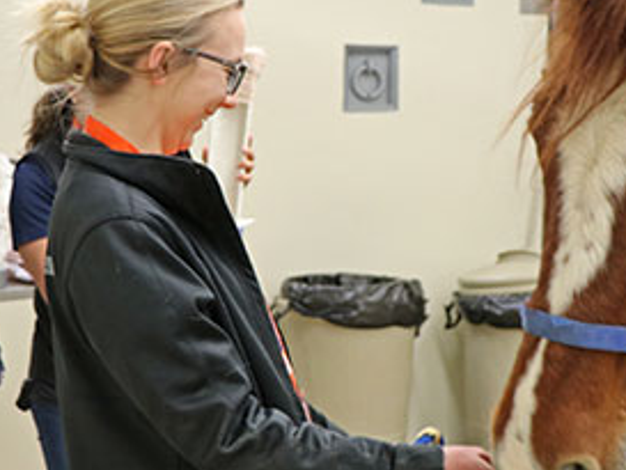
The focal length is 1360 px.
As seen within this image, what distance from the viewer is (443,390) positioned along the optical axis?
5317 mm

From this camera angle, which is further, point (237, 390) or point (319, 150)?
point (319, 150)

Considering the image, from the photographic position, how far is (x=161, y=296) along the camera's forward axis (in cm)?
132

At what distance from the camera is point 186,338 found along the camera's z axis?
51.8 inches

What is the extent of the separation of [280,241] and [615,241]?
3762 mm

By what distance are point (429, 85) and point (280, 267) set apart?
92 cm

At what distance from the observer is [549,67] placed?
4.99 ft

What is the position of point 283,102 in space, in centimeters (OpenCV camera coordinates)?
(-11, -50, 510)

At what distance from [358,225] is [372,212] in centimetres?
8

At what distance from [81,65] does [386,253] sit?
3794 mm

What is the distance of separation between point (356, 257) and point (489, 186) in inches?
24.3

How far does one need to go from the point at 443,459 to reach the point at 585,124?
39cm

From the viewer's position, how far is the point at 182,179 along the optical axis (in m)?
1.41

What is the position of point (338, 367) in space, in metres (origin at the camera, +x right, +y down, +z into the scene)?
(0.09, 0.48, 4.86)

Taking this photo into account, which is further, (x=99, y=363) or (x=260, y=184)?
(x=260, y=184)

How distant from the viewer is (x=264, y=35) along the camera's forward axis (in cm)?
507

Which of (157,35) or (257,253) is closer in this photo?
(157,35)

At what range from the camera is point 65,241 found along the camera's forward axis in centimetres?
139

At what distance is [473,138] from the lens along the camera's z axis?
535 centimetres

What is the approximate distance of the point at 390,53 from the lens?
17.2 ft

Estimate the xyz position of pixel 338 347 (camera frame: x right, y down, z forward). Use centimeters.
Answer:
(9, 40, 484)
